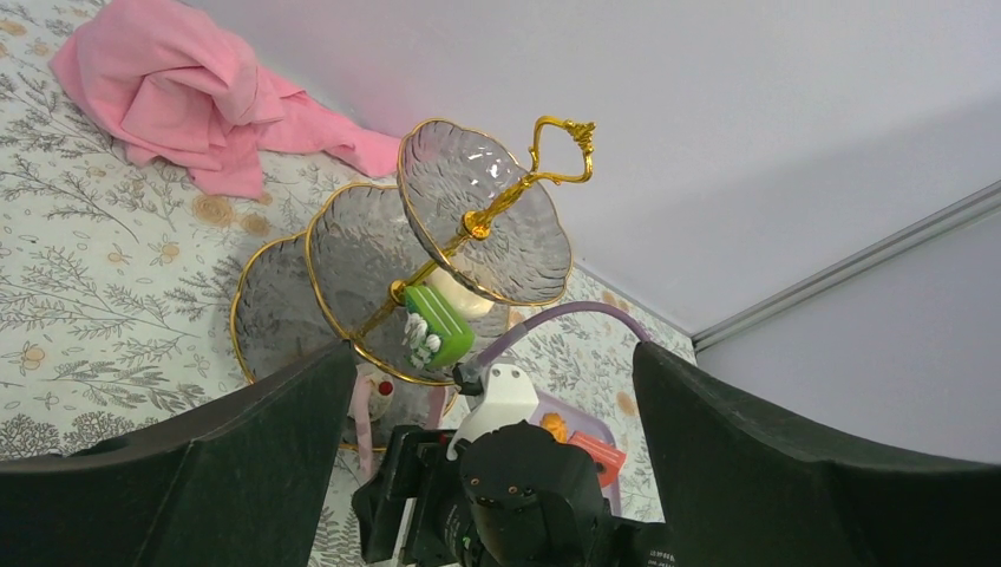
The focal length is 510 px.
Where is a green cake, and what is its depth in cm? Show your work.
Position in the image: (439, 333)
Edge pixels: (405, 326), (469, 326)
Apparent size = 469 - 405 = 64 px
True size: about 5.1 cm
Depth = focal length * true size / apparent size = 510 * 5.1 / 64 = 40.6 cm
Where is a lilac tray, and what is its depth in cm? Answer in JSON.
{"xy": [582, 422], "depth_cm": 69.0}
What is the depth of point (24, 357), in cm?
35.1
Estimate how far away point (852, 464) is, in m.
0.062
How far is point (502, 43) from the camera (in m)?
0.623
